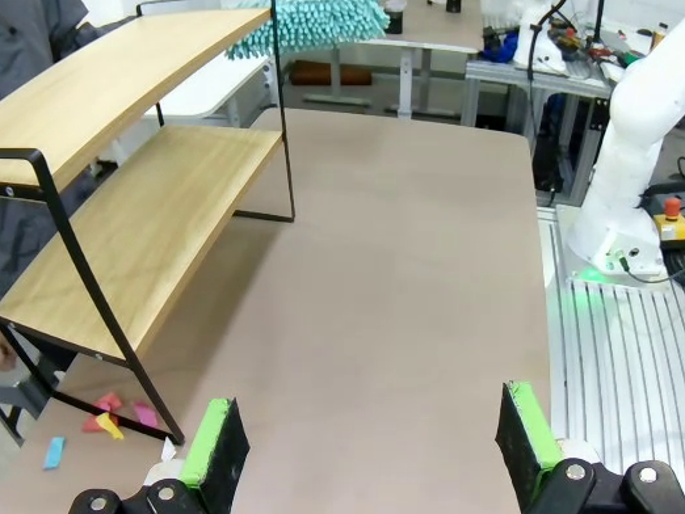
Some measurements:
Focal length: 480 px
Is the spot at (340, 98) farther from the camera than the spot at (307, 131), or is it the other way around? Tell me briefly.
Probably the spot at (340, 98).
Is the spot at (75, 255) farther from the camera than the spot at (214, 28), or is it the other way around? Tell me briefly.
Probably the spot at (214, 28).
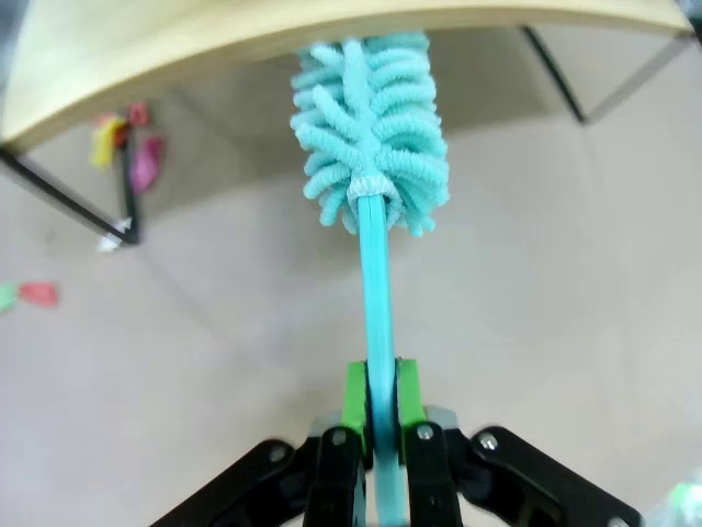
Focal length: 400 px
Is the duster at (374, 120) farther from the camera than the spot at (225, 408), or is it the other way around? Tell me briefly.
Probably the spot at (225, 408).
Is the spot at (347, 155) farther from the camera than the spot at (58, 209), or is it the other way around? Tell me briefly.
Probably the spot at (58, 209).
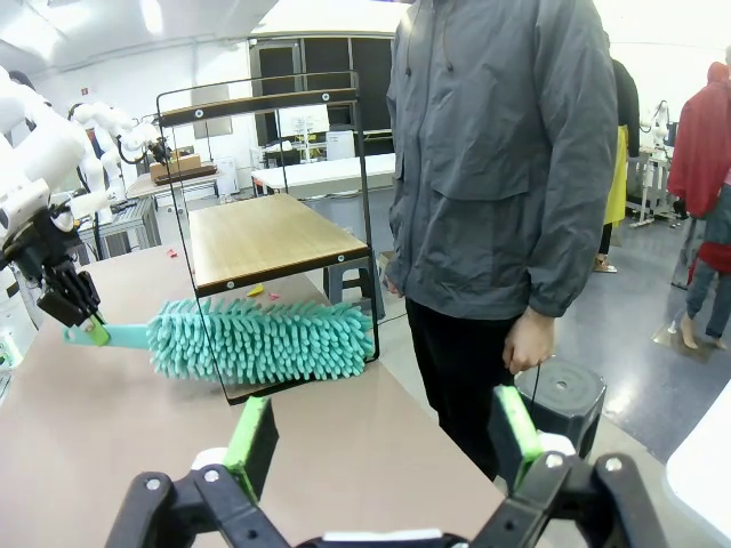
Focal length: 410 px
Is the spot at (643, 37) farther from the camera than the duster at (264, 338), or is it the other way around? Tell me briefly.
Probably the spot at (643, 37).
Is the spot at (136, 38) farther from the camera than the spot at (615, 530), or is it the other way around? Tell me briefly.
Probably the spot at (136, 38).
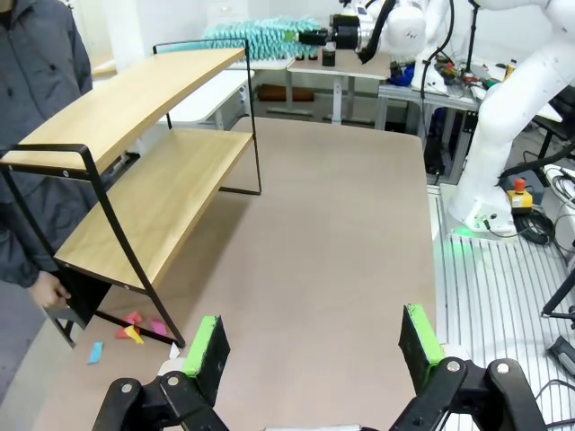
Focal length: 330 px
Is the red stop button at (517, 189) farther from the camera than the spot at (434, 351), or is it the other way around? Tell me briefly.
Probably the red stop button at (517, 189).
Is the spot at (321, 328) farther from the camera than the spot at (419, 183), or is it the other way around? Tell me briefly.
Probably the spot at (419, 183).
